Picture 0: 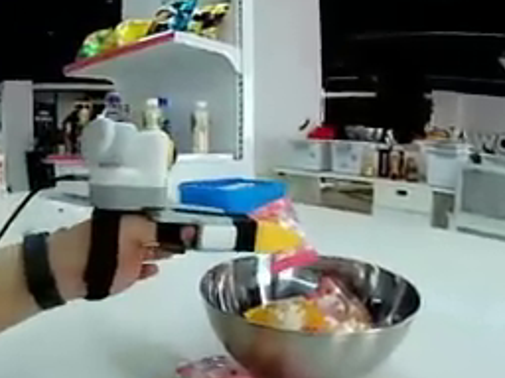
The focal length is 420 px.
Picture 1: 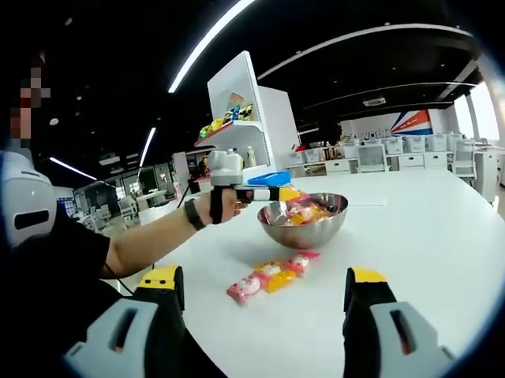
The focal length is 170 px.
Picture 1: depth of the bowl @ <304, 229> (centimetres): 26
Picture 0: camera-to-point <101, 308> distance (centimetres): 50
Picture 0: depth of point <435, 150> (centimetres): 230
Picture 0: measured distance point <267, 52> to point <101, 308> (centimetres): 303
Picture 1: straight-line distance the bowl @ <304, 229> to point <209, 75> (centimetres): 338
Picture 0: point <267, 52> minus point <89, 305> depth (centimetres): 273
